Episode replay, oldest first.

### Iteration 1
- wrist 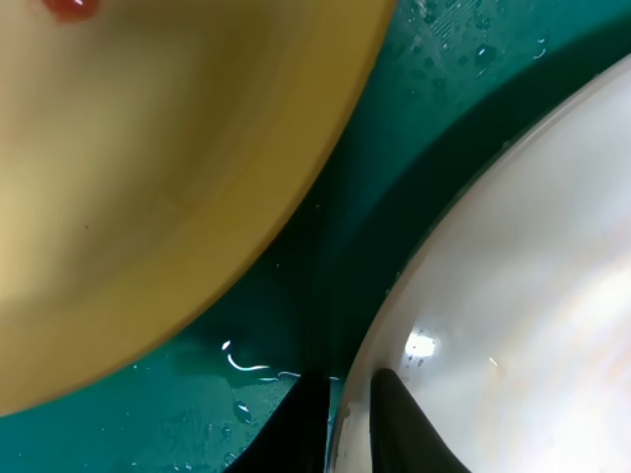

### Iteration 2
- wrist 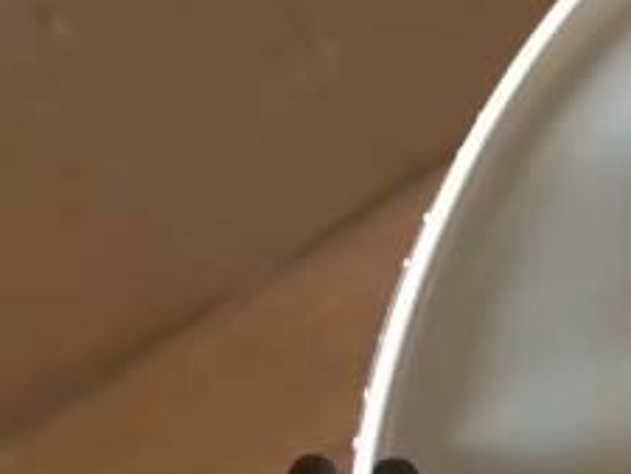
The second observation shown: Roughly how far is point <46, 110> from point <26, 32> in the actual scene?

The segment joining point <46, 110> and point <26, 32> has a length of 5.1 centimetres.

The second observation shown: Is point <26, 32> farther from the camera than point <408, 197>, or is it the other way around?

As for point <26, 32> and point <408, 197>, the farther away is point <408, 197>.

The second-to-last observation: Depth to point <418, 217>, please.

The distance between the lens and point <418, 217> is 8.7 centimetres.

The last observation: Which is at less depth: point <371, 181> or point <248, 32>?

Looking at point <371, 181> and point <248, 32>, what sits nearer the lens is point <248, 32>.

